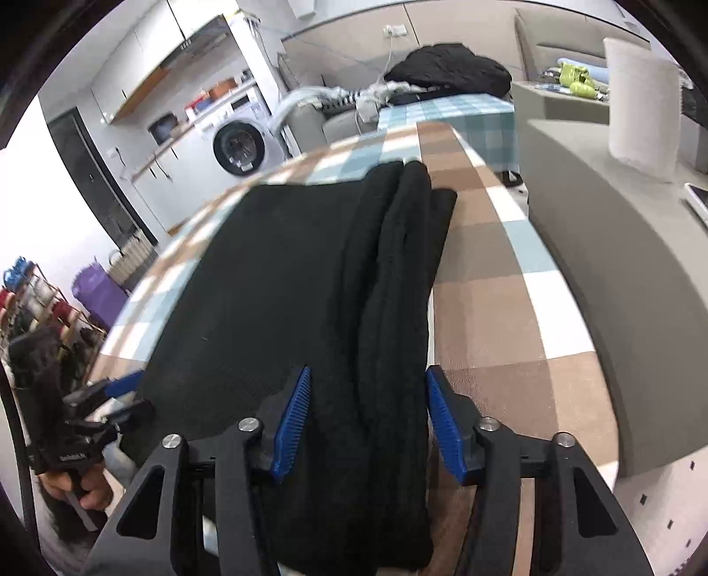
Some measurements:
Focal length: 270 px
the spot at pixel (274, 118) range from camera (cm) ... 159
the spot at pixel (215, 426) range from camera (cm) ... 17
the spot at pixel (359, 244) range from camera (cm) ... 21
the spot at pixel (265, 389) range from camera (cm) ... 17
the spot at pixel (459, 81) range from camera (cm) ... 121
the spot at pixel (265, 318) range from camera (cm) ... 22
